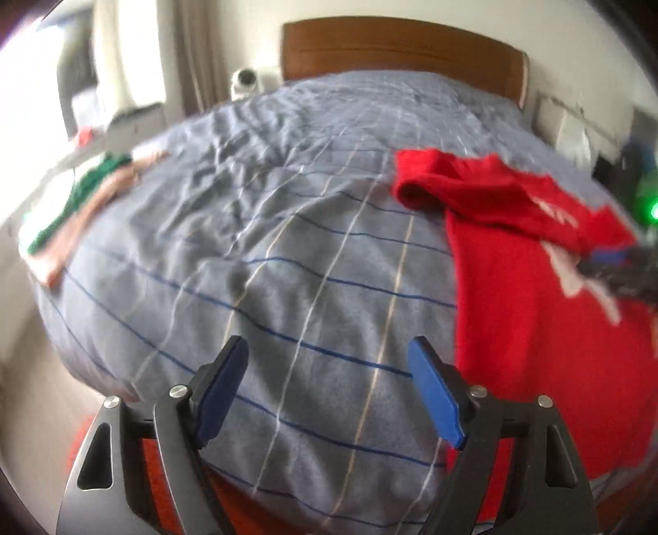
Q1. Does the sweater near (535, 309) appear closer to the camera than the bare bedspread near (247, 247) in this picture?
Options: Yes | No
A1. Yes

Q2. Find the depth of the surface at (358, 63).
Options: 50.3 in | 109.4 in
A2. 50.3 in

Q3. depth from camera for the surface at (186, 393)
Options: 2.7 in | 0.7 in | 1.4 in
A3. 2.7 in

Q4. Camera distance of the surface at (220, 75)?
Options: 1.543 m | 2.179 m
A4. 1.543 m

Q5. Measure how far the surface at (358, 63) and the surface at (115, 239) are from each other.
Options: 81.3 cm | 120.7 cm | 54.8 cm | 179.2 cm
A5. 179.2 cm

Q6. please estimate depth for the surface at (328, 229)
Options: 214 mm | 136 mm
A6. 214 mm

